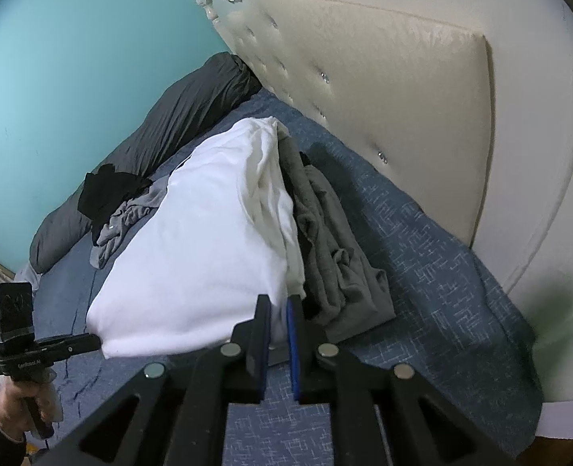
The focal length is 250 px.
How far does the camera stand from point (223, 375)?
0.204 feet

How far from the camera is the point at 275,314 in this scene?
0.109 m

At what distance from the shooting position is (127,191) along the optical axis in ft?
2.618

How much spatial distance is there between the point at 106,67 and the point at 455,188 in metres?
1.403

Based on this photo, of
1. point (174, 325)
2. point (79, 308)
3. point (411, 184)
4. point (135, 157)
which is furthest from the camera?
point (135, 157)

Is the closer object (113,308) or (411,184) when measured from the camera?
(113,308)

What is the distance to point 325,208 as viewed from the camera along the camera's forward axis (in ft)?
0.923

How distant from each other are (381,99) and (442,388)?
0.260 meters

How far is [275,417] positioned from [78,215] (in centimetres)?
129.5

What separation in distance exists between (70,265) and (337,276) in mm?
1314

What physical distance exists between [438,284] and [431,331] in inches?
1.75

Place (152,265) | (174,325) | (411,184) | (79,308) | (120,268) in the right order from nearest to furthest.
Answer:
(174,325), (152,265), (120,268), (411,184), (79,308)

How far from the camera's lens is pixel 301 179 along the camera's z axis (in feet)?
0.955

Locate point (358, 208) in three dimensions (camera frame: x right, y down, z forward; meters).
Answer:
(0.086, -0.029, 0.291)

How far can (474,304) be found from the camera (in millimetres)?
167

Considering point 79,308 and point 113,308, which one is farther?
point 79,308

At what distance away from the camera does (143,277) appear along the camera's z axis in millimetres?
166

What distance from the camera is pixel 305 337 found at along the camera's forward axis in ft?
0.269

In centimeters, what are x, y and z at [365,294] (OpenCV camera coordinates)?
(6.3, 4.9, 18.8)

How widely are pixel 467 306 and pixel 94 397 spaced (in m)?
0.720

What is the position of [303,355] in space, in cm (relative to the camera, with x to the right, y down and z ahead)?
(0.6, 3.9, 7.4)

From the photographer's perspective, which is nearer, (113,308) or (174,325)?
(174,325)

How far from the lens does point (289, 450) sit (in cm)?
17.0
